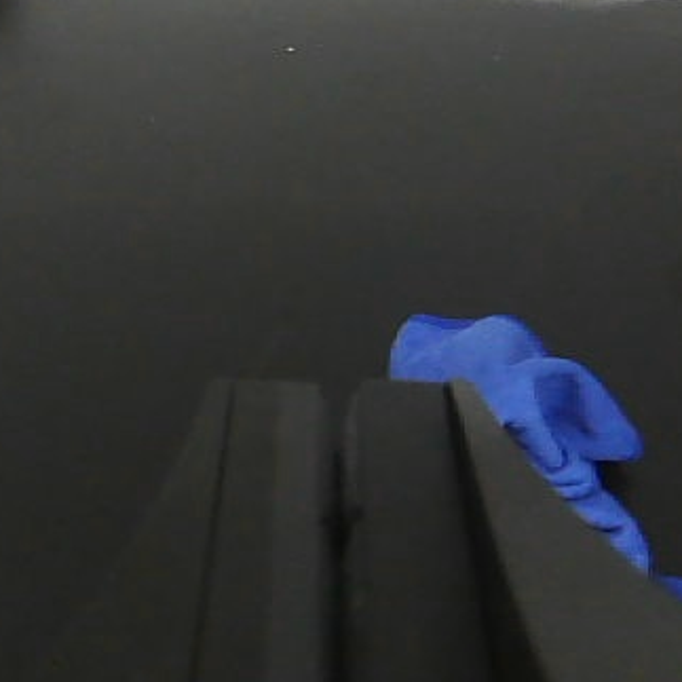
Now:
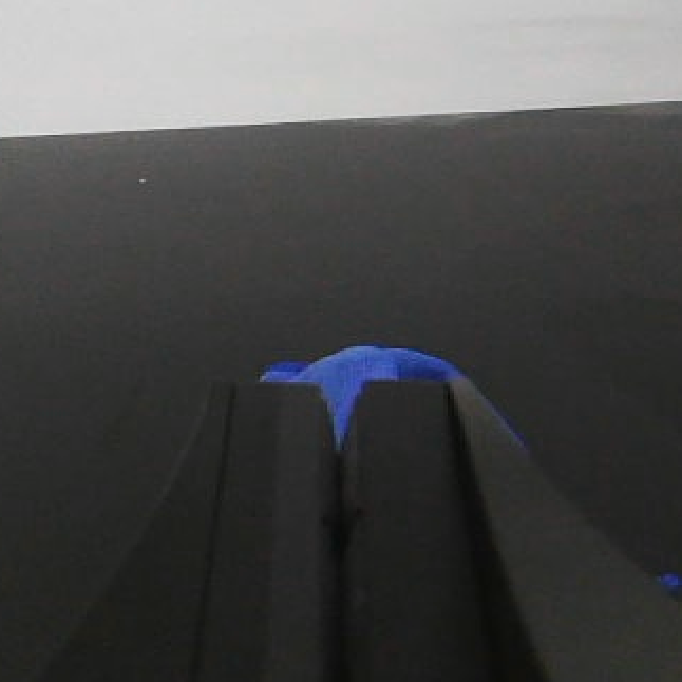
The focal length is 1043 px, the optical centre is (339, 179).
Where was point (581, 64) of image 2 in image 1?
out of view
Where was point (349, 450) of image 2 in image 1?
on the gripper
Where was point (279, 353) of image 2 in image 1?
[417, 282]
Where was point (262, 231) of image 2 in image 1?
[405, 129]
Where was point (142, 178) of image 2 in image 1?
[290, 45]
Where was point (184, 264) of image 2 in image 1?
[331, 162]
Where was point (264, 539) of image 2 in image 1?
on the gripper
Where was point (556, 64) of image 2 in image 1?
out of view
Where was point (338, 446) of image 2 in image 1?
on the gripper
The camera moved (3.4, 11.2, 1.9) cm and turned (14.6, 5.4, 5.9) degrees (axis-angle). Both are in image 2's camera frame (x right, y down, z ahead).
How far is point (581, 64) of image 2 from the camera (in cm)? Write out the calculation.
In image 1: out of view, so can't triangulate
Depth: about 88.0 cm
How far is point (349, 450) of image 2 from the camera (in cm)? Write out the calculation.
In image 1: it moves with the camera, so can't triangulate
Depth: about 10.2 cm
